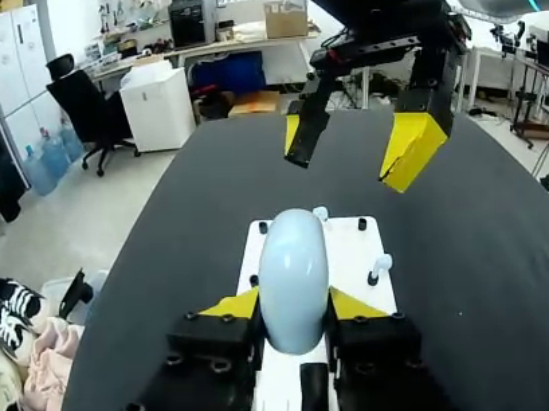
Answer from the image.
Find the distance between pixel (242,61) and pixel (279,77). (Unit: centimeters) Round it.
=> 54cm
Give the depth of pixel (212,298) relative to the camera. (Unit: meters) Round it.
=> 0.29m
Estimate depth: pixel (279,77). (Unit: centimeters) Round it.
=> 287cm
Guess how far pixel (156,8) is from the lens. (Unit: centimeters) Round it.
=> 237cm
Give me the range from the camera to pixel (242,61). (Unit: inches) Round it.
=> 98in
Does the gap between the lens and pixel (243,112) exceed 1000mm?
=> yes
